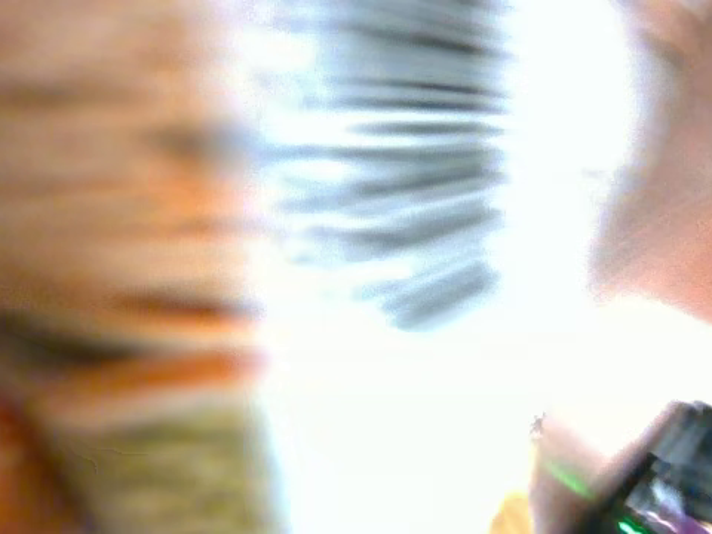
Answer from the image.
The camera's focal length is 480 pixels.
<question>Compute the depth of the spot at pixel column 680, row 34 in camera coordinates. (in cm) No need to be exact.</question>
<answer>Around 17 centimetres</answer>
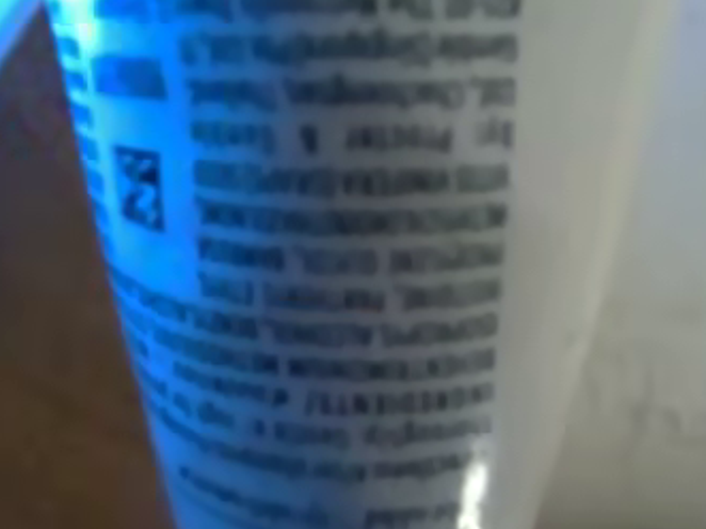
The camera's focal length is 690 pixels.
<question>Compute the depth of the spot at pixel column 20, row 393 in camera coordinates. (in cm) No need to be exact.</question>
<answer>Around 16 centimetres</answer>
